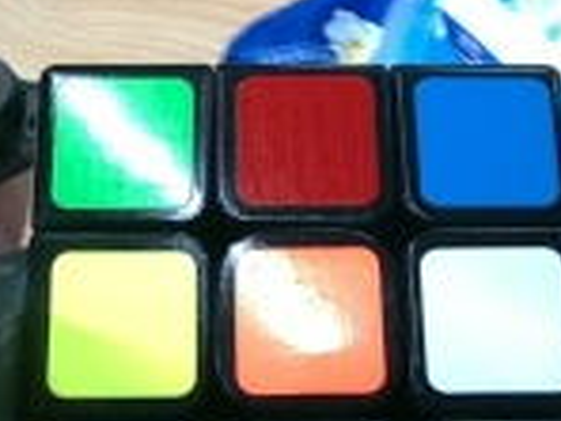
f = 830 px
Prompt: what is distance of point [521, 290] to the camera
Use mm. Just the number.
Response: 88

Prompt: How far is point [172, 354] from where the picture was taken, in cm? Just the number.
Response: 8.4

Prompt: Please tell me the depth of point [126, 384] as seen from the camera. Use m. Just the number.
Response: 0.083

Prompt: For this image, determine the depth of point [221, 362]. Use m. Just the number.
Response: 0.084

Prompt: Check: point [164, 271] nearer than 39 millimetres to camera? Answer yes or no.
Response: No

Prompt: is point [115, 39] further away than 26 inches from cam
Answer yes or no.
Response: No

